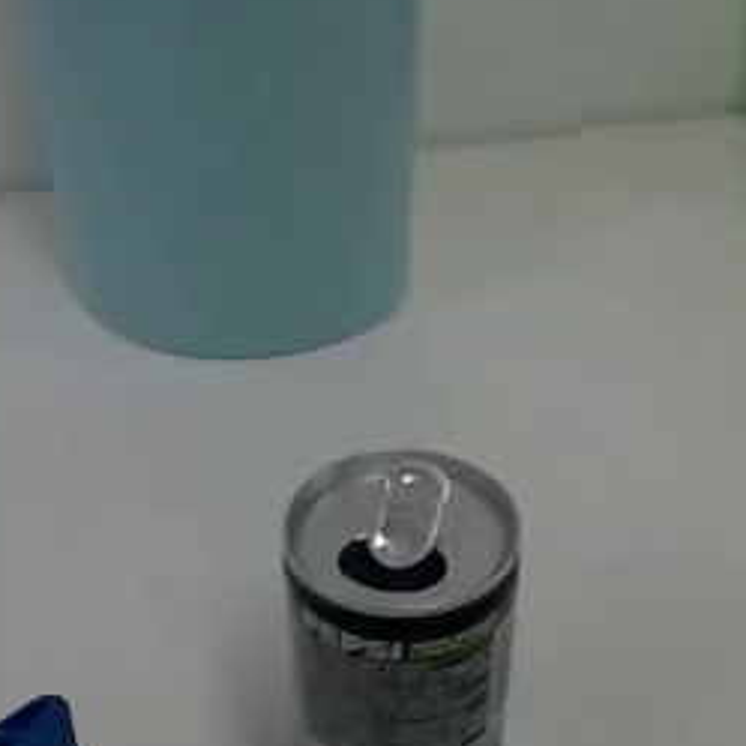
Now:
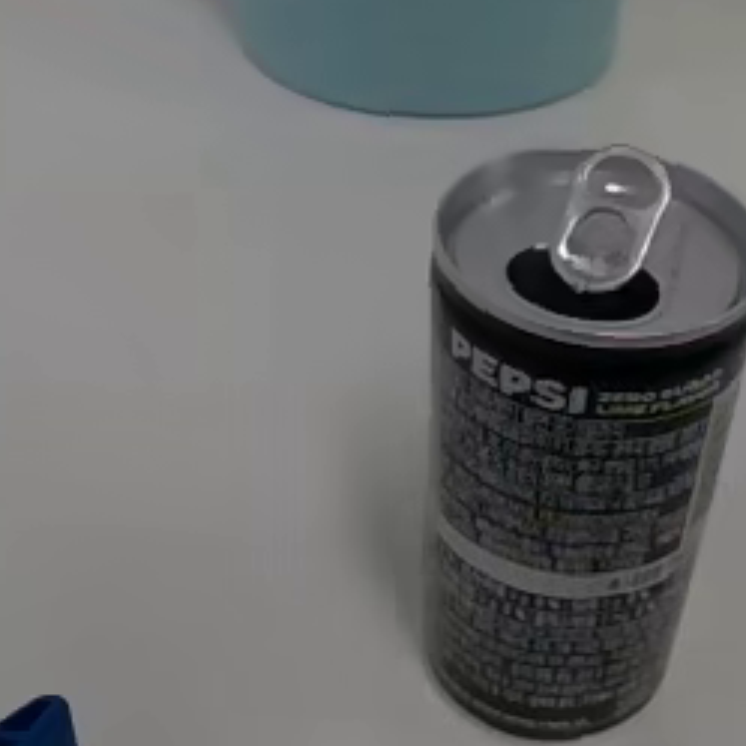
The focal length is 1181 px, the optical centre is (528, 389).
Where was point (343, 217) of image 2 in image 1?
[192, 459]
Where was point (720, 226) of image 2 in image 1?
[486, 503]
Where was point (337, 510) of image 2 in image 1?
[219, 726]
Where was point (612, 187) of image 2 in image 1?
[408, 479]
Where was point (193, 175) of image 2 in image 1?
[56, 433]
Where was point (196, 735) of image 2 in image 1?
out of view
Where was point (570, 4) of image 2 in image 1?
[367, 251]
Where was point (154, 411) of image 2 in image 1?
[55, 660]
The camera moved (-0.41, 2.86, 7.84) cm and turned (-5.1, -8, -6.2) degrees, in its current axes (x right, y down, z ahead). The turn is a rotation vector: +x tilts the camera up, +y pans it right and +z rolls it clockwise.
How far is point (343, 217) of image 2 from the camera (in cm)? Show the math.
Same point in image 1: (192, 459)
Lens distortion: small
Without the rotation = (192, 459) rotated by (5.1, 8, 6.2) degrees = (365, 326)
Parallax in y = 326 − 217 = 109 px
Pixels from centre = 326 − 389 = -63 px
Depth = (focal length × move down − pixels from centre × move ahead) ÷ parallax = (1181 × 2.86 − (-63) × 7.84) ÷ 109 = (3377.66 − (-493.92)) ÷ 109 = 3871.58 ÷ 109 = 35.5 cm
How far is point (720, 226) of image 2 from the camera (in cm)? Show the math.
Same point in image 1: (486, 503)
Lens distortion: small
Without the rotation = (486, 503) rotated by (5.1, 8, 6.2) degrees = (645, 402)
Parallax in y = 402 − 226 = 176 px
Pixels from centre = 402 − 389 = 13 px
Depth = (focal length × move down − pixels from centre × move ahead) ÷ parallax = (1181 × 2.86 − 13 × 7.84) ÷ 176 = (3377.66 − 101.92) ÷ 176 = 3275.74 ÷ 176 = 18.6 cm
